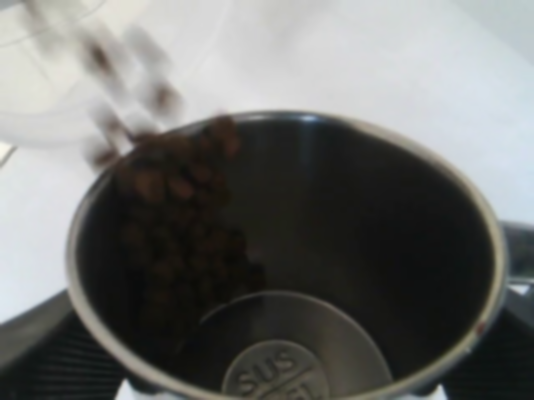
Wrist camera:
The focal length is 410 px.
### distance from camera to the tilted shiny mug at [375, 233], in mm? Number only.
118

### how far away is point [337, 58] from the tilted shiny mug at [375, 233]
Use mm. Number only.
217

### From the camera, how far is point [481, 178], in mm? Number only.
267

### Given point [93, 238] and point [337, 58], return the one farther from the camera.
point [337, 58]

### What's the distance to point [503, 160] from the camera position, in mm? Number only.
267

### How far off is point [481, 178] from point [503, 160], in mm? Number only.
18

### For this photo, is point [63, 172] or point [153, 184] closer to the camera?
point [153, 184]

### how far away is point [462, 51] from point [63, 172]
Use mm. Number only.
313

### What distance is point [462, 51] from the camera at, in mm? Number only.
287

